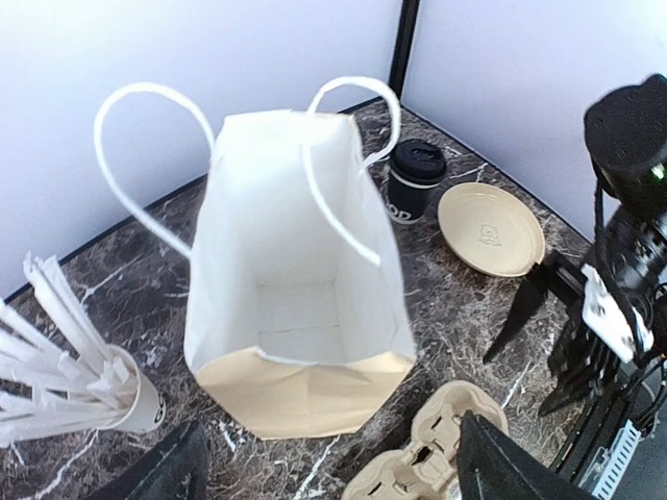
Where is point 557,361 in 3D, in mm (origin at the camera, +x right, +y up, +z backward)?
(113, -54, -143)

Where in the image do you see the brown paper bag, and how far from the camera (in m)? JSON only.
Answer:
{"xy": [297, 314], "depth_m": 0.466}

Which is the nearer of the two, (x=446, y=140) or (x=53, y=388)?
(x=53, y=388)

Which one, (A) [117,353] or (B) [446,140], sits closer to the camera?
(A) [117,353]

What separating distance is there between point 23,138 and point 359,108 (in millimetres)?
685

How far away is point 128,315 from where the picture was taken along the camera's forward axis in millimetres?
451

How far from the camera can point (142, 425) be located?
32.2cm

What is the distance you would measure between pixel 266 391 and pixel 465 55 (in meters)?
0.76

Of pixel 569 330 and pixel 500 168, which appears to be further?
pixel 500 168

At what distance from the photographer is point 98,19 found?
1.082 ft

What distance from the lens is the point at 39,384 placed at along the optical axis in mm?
184

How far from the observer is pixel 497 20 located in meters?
0.55

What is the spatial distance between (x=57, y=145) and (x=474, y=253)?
2.152 ft

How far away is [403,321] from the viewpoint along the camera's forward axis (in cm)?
17.6

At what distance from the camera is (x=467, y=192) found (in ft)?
1.96

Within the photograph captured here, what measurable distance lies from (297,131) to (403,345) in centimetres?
20.9

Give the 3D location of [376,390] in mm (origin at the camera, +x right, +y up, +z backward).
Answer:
(32, -84, -204)

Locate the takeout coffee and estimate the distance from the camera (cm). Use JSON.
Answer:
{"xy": [416, 180], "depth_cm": 47.4}

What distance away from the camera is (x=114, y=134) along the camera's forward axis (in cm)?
46.1
